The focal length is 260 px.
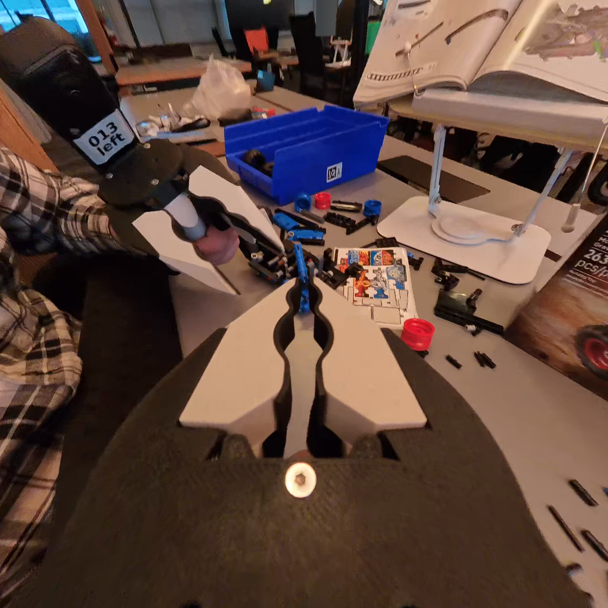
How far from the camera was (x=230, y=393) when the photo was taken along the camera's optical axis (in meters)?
0.07

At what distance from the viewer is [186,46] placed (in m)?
4.40

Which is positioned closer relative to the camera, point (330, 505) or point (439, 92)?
point (330, 505)

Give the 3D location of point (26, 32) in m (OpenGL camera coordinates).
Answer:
(-0.148, 0.145, -0.137)

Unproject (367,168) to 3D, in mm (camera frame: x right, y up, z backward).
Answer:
(144, 308, -580)

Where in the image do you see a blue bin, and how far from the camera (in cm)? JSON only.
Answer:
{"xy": [305, 155], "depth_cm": 45.8}

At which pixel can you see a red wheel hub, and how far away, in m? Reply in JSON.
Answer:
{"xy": [415, 332], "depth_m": 0.260}

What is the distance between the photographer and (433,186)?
426mm

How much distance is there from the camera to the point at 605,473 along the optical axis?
0.19 meters

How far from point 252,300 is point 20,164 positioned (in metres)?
0.32

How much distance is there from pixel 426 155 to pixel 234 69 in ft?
2.29

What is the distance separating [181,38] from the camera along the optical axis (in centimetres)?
469.9

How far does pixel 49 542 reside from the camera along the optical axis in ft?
0.55

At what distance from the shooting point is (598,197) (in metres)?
1.00

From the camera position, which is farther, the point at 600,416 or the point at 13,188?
the point at 13,188

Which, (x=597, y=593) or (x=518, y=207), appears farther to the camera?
(x=518, y=207)

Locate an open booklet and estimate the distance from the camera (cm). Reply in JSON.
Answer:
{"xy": [493, 43], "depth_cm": 27.3}

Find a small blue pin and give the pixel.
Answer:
[304,296]

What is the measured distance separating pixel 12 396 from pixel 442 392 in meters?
0.30

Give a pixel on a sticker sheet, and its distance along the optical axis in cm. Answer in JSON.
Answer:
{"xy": [375, 276], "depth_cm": 35.3}

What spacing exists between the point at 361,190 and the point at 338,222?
145 mm

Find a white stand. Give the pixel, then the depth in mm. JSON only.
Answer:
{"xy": [467, 237], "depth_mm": 388}

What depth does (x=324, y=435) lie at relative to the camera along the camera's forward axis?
0.22m
